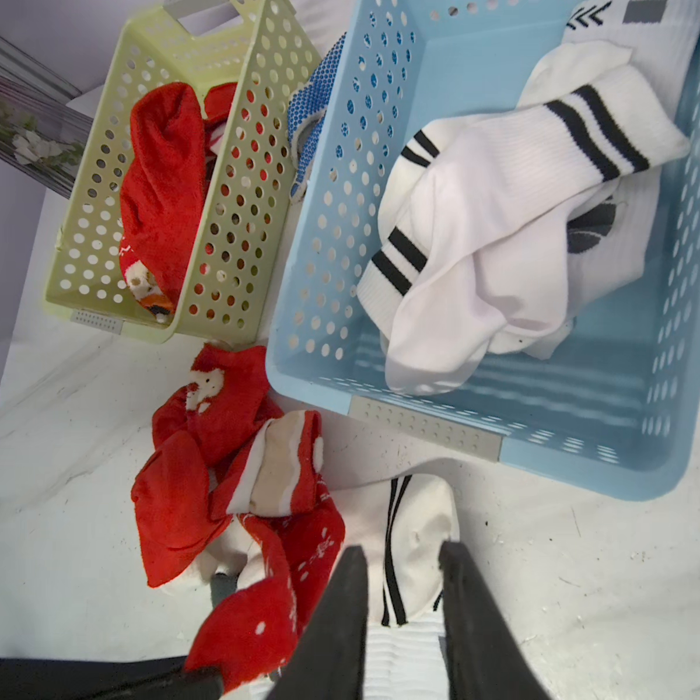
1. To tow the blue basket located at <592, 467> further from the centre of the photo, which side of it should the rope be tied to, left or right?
right
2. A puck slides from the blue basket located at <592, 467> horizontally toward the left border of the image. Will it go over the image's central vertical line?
yes
